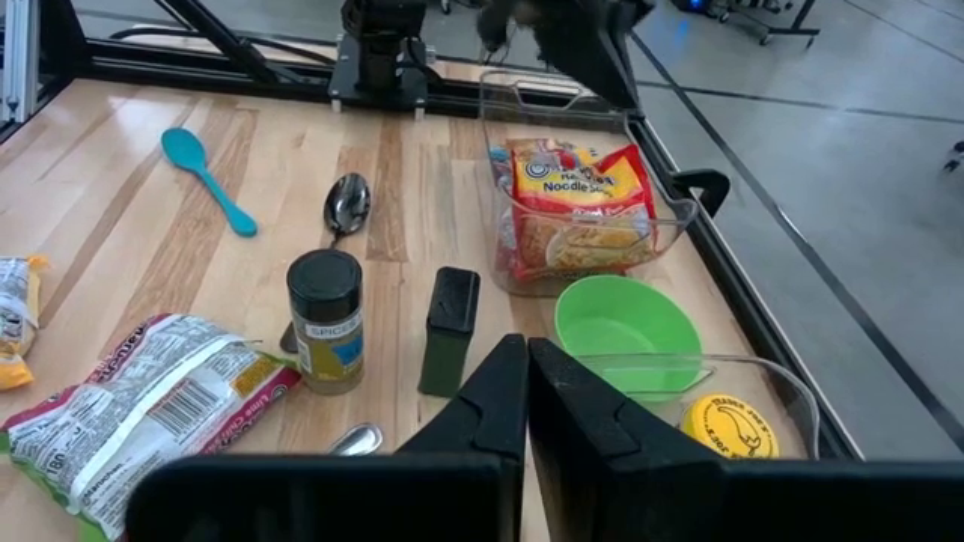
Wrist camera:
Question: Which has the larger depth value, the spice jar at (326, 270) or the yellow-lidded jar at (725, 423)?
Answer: The spice jar is farther.

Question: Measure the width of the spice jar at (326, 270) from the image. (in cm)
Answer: Best guess: 4.2 cm.

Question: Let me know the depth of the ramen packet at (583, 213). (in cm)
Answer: It's 41.4 cm away.

